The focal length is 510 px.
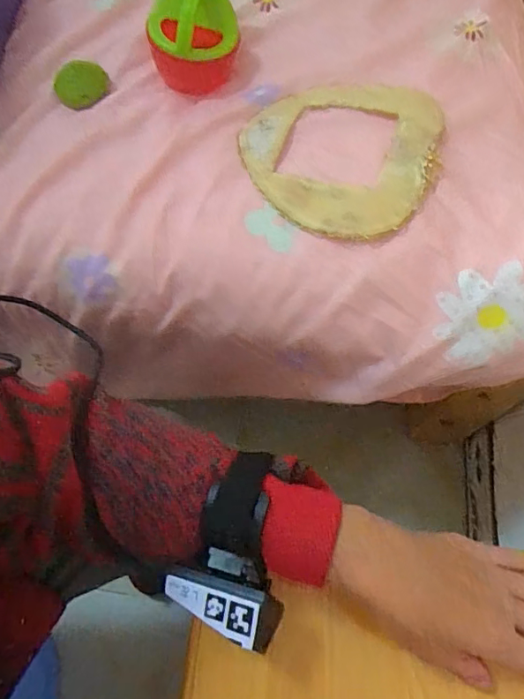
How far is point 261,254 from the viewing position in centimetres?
40.0

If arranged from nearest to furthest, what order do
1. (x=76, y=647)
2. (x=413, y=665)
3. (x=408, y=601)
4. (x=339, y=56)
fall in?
(x=408, y=601) < (x=413, y=665) < (x=339, y=56) < (x=76, y=647)

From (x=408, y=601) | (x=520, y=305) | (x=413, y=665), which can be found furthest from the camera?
(x=520, y=305)

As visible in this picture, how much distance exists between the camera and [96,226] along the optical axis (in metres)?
0.420

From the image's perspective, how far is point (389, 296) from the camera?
388 mm

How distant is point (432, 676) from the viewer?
0.321 meters

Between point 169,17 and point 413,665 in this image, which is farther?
point 169,17

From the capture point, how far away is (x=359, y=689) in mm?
318

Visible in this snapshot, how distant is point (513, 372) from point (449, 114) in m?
0.226

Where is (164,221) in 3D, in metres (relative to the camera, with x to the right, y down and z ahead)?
(-0.079, -0.103, 0.415)

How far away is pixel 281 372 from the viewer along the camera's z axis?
1.497 ft

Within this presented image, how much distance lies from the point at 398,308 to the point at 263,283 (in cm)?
10.5

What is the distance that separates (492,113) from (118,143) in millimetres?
325

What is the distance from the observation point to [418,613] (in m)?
0.271

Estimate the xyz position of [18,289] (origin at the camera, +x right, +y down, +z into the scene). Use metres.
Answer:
(-0.200, -0.049, 0.419)

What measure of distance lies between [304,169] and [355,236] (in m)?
0.075

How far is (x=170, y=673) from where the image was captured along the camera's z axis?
702 mm

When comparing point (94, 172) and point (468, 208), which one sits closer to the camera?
point (468, 208)

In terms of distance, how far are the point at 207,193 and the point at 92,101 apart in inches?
5.80

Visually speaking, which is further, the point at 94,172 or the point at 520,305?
the point at 94,172

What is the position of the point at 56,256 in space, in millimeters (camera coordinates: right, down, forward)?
(-166, -75, 415)

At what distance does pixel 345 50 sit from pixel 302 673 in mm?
531

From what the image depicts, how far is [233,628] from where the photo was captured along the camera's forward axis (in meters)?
0.281
